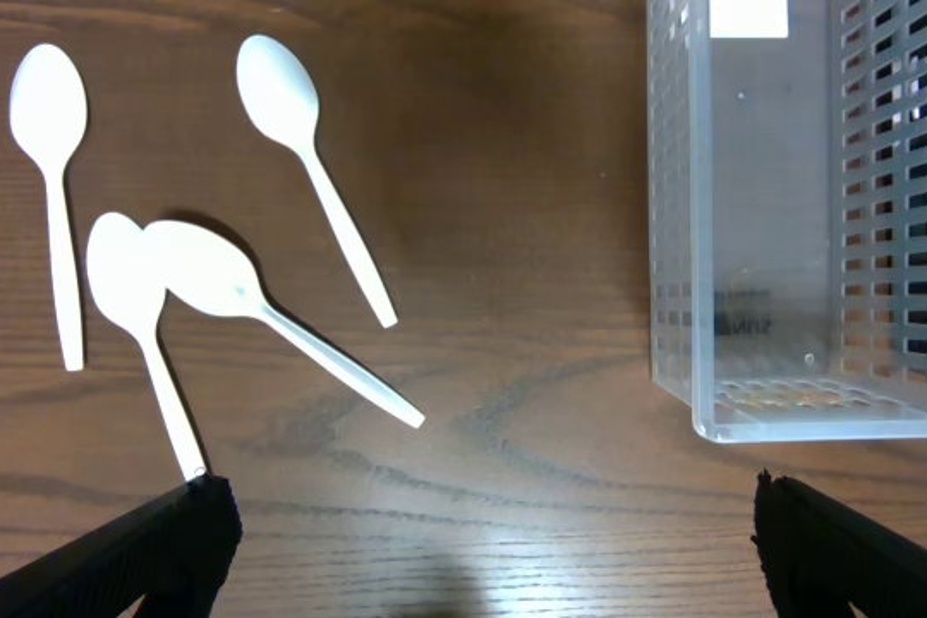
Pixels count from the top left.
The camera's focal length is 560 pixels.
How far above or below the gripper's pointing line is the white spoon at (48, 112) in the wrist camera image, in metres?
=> 0.038 meters up
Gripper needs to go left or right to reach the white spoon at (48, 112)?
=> Left
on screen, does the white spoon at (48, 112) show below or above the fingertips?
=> Above
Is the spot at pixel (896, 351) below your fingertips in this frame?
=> No
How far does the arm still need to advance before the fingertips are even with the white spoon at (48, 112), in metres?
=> 0.228 meters
